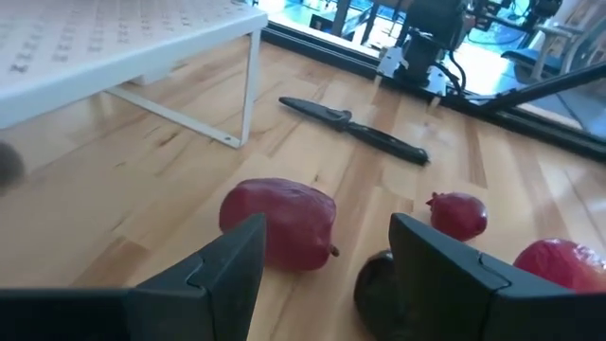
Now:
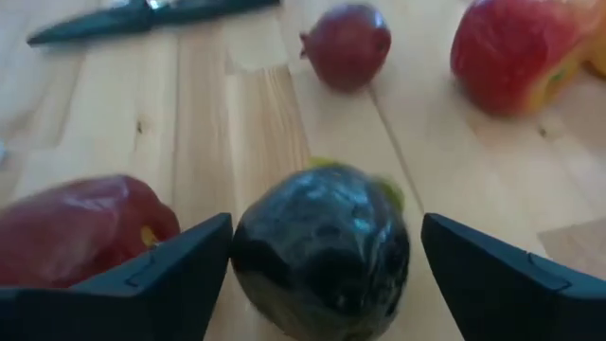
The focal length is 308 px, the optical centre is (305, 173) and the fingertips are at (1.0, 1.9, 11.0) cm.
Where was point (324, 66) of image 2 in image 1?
[440, 218]
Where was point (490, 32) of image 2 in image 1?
[545, 260]
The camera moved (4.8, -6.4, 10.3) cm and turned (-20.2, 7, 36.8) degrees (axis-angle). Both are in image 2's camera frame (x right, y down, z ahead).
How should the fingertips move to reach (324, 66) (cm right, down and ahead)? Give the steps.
In image 1: (440, 218)
Lens distortion: small
Corrected for the turn = (440, 218) rotated by (20.2, -7, -36.8) degrees = (371, 36)
Shift in x = 371 − 324 = 47 px
Pixels from centre = 371 − 305 = 66 px
Depth = (focal length × move right − pixels from centre × move ahead) ÷ shift = (308 × 4.8 − 66 × 10.3) ÷ 47 = (1478.4 − 679.8) ÷ 47 = 798.6 ÷ 47 = 17.0 cm
Right of the camera = (x − centre x) × depth ÷ focal length = (324 − 305) × 17.0 ÷ 308 = 1.0 cm
Down from the camera = (y − centre y) × depth ÷ focal length = (66 − 173) × 17.0 ÷ 308 = -5.9 cm
Offset = (right, down, depth) − fingertips = (1.0, -5.9, 17.0) − (1.0, 1.9, 11.0) = (0.0, -7.8, 6.0) cm
Between the fingers? no
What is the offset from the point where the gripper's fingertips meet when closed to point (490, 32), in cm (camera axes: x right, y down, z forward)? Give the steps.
In image 1: (545, 260)
Lens distortion: small
Corrected for the turn = (545, 260) rotated by (20.2, -7, -36.8) degrees = (471, 11)
Shift in y = 11 − 32 = -21 px
Pixels from centre = 11 − 173 = -162 px
Depth = (focal length × move down − pixels from centre × move ahead) ÷ shift = (308 × (-6.4) − (-162) × 10.3) ÷ (-21) = (-1971.2 − (-1668.6)) ÷ (-21) = -302.6 ÷ (-21) = 14.4 cm
Right of the camera ≈ 8.9 cm
Down from the camera ≈ -6.6 cm
Offset = (right, down, depth) − fingertips = (8.9, -6.6, 14.4) − (1.0, 1.9, 11.0) = (7.9, -8.5, 3.4) cm
Between the fingers? no
